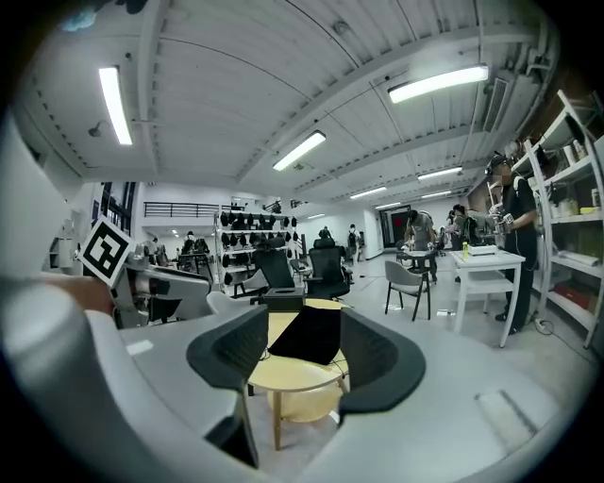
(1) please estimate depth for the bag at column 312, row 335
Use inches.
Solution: 17.9
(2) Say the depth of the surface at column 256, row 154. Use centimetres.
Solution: 246.5
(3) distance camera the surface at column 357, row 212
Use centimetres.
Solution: 455.7
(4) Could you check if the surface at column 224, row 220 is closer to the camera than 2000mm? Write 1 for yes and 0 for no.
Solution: 0
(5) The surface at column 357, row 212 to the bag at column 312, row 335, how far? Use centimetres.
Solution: 459.0
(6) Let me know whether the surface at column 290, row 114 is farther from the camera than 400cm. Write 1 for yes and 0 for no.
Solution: 0
